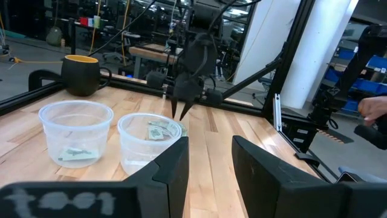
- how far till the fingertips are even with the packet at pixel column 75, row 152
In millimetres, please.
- 161 mm.
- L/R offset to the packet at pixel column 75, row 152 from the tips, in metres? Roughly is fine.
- 0.19 m left.
